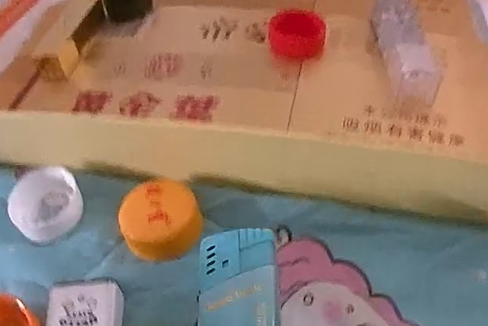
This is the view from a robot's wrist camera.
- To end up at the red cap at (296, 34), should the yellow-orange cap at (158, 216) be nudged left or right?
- Right.
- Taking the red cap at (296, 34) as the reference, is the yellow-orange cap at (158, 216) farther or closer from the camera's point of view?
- Closer.
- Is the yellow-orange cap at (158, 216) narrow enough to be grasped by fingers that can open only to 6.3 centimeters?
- Yep.
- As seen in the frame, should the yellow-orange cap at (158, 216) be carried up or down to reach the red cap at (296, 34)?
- Up.
